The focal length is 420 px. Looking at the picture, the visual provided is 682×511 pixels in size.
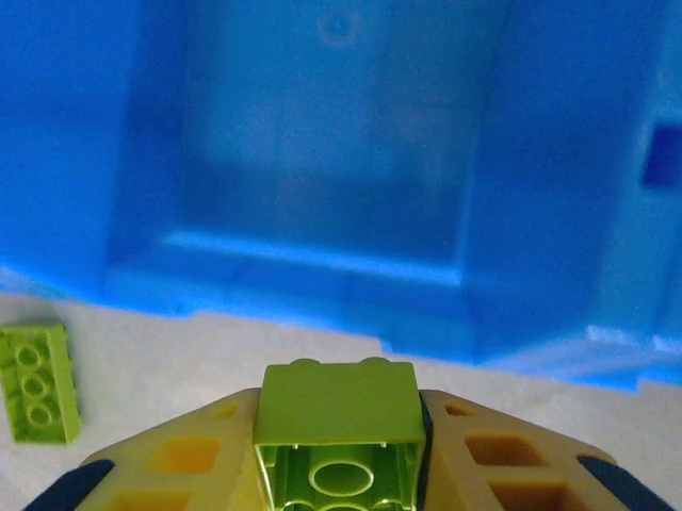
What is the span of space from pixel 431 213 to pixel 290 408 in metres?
0.120

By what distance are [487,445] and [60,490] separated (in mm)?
65

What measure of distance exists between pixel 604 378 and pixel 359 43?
149mm

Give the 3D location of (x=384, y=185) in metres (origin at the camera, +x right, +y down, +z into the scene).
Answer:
(0.021, -0.030, 0.179)

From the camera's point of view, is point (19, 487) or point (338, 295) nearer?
point (338, 295)

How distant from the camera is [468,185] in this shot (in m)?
0.174

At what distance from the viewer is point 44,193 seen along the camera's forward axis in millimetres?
113

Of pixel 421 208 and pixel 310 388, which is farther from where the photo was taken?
pixel 421 208

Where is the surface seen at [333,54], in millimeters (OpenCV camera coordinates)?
(-1, -84, 172)

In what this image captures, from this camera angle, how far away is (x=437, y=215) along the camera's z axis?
6.98 inches

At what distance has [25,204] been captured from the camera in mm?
108

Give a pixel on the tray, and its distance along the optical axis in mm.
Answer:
[320,266], 179 mm

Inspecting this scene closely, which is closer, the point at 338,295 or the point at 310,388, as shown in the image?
the point at 310,388

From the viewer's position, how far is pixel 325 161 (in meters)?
0.180

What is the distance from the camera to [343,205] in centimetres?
18.2

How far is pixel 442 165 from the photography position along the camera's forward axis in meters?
0.175

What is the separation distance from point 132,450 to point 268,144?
0.141 metres

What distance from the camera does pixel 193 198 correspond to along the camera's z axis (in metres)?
0.187
